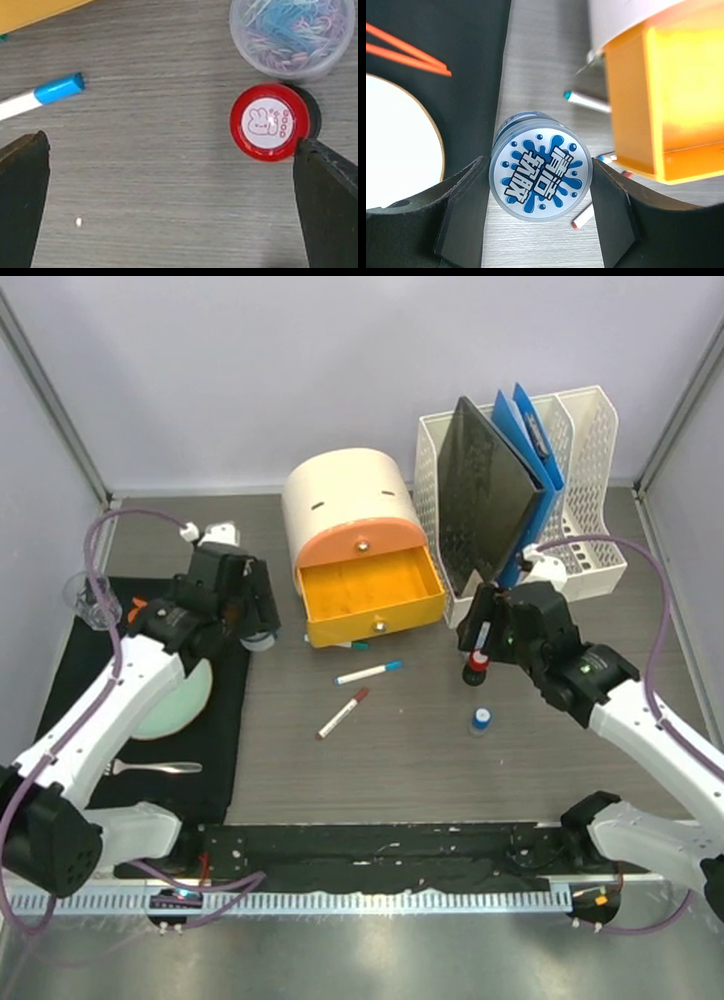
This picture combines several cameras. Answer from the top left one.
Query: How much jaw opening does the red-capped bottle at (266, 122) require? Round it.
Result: ~0.04 metres.
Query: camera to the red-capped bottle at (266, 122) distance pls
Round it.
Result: ~0.23 metres.
